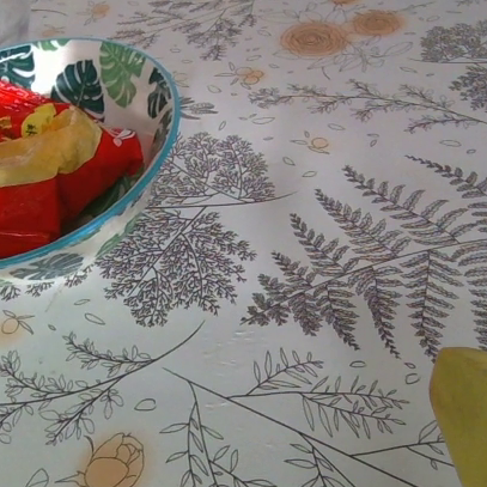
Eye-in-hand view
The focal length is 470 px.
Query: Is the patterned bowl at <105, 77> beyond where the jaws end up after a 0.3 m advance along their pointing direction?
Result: nope
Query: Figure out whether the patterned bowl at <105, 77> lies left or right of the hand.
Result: left
